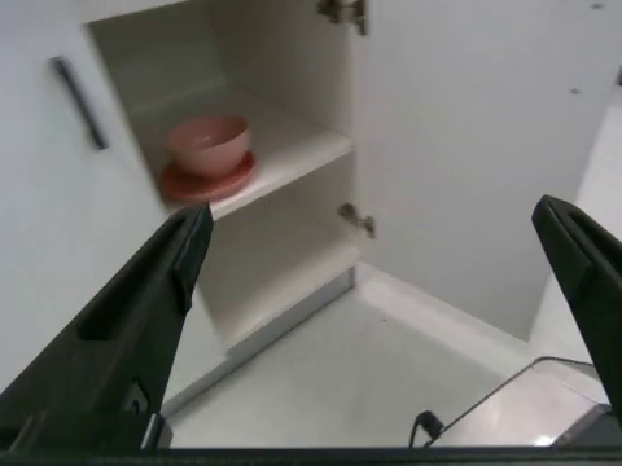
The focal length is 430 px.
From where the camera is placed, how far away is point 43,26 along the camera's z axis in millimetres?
442

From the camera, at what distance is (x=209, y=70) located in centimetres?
107.2

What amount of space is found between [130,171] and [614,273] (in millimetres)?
560

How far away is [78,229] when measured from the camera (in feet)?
1.786

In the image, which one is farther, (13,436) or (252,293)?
(252,293)

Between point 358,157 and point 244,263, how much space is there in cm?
35.8

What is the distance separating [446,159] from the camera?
2.203ft

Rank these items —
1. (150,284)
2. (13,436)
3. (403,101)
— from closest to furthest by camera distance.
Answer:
(13,436) → (150,284) → (403,101)

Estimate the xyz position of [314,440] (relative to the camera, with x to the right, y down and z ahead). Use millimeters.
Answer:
(8, 387, 779)

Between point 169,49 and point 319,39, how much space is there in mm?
434

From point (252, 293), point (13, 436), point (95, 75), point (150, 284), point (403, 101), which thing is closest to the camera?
point (13, 436)

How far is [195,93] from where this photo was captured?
1032 mm

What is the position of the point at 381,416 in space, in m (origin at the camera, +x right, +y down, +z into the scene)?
(0.138, 0.354, 0.799)

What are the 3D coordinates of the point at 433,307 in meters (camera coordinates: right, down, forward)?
(0.290, 0.176, 0.971)

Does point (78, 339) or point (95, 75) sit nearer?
point (78, 339)

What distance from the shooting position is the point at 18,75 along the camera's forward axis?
1.466ft

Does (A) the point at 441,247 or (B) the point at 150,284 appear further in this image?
(A) the point at 441,247

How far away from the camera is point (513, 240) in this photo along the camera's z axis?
660 mm

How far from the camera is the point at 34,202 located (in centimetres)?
50.2

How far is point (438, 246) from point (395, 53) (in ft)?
1.159

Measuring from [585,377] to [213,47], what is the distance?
1.021 metres

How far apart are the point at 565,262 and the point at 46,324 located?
62.4 centimetres

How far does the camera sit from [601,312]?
0.305ft
